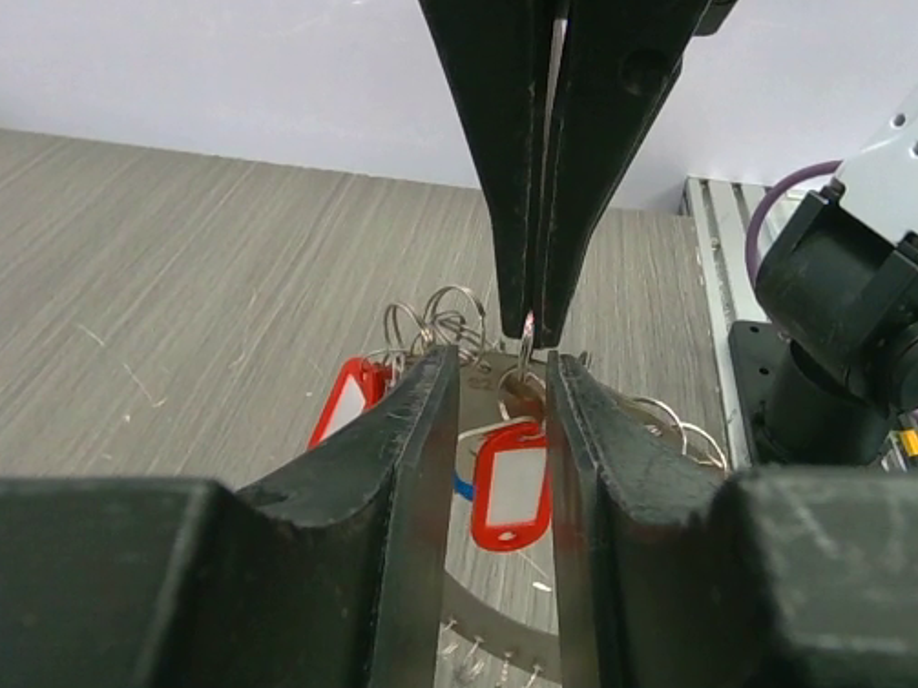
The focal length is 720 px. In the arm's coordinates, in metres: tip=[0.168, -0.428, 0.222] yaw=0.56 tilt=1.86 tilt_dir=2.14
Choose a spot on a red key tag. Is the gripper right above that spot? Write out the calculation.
Red key tag: pixel (511, 482)
Spot straight below the gripper: (498, 361)
Gap right in the picture ≈ 0.004 m
Gap up in the picture ≈ 0.009 m (as if seen from straight overhead; perspective puts the point's pixel below the landing spot)
Picture right, in the arm's axes = (cos(yaw), sin(yaw)) = (cos(0.56), sin(0.56)) = (0.847, 0.531)
Picture up, in the arm's axes = (-sin(yaw), cos(yaw)) = (-0.531, 0.847)
Move = gap right × picture right + gap up × picture up = 0.004 × (0.847, 0.531) + 0.009 × (-0.531, 0.847) = (-0.001, 0.010) m
New position = tip + move = (0.168, -0.428) + (-0.001, 0.010) = (0.167, -0.418) m
Distance to move = √((-0.001)² + 0.010²) = 0.010 m
Lined up (within 0.02 m)? 0.010 < 0.02, so yes
